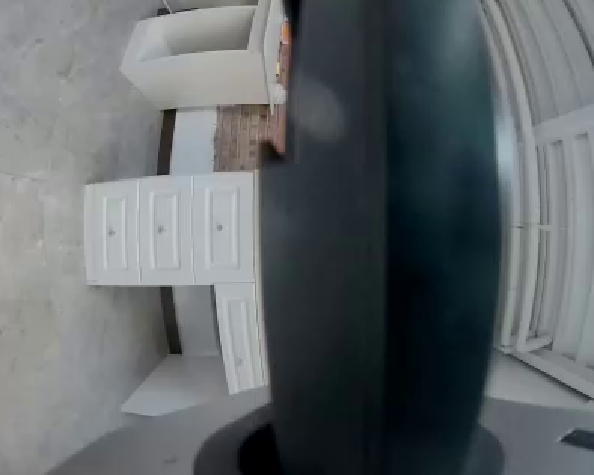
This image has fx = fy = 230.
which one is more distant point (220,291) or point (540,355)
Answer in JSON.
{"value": "point (540,355)"}
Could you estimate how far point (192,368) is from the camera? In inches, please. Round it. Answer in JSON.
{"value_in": 49}
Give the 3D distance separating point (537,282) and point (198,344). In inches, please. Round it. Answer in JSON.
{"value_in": 98}
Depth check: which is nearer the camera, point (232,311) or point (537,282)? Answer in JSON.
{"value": "point (232,311)"}
